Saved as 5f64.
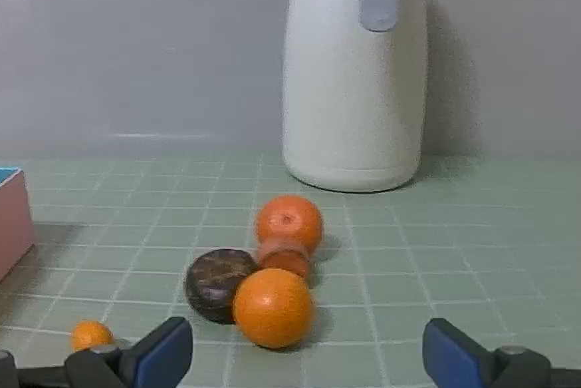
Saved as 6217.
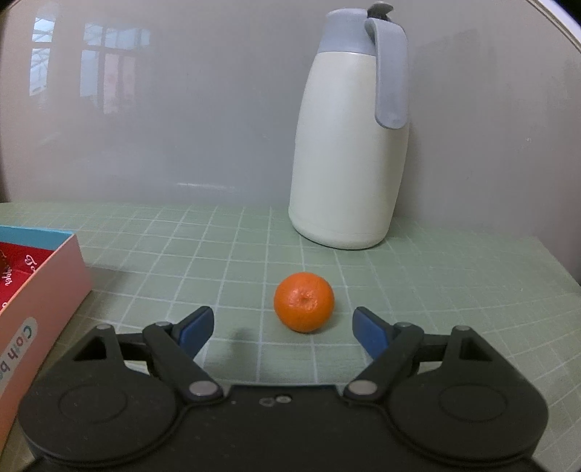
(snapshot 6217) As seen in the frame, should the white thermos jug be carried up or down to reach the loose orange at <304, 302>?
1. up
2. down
2
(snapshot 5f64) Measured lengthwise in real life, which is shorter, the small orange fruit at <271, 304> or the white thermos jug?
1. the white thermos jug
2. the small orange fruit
2
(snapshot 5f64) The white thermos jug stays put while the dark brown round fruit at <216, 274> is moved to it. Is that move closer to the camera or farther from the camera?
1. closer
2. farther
2
